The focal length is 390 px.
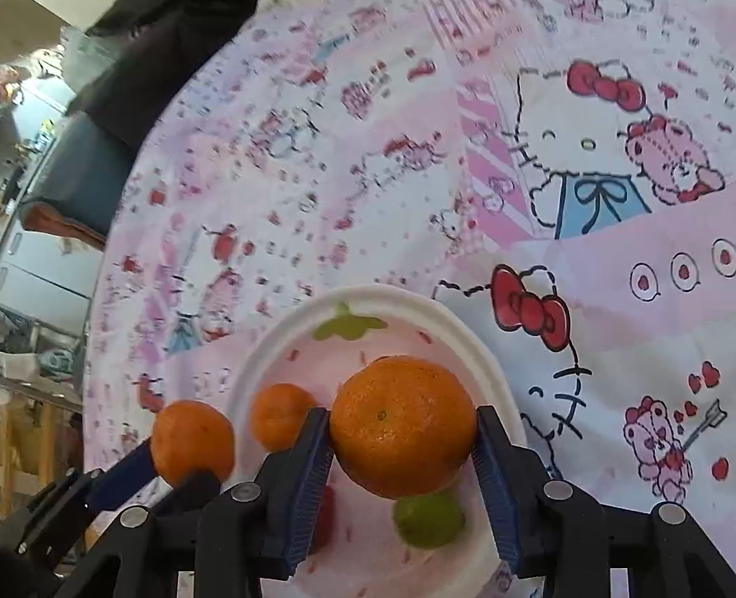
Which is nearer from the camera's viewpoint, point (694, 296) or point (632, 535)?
point (632, 535)

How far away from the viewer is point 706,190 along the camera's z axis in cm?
13.2

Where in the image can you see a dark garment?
(181, 1)

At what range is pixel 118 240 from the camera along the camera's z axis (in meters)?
0.405

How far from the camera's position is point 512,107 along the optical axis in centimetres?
22.2

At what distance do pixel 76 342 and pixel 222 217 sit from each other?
7.767ft

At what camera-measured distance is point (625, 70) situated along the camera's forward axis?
0.583ft

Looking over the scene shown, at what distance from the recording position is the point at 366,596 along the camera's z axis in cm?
16.9

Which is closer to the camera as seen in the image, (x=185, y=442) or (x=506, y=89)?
(x=185, y=442)

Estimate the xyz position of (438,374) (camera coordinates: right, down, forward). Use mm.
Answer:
(20, 21, 107)

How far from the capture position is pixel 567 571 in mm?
48

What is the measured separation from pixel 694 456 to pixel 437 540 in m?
0.124

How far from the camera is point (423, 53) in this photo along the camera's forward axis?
0.981 ft

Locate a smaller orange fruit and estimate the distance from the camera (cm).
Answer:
(279,413), 21.5 cm

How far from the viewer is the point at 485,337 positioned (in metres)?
0.186

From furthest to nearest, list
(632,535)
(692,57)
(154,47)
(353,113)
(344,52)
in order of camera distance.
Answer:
(154,47) > (344,52) > (353,113) > (692,57) > (632,535)

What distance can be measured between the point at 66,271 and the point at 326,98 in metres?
2.535

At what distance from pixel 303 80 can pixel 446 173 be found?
0.263 meters

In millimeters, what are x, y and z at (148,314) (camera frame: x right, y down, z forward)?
(-220, 13, 350)
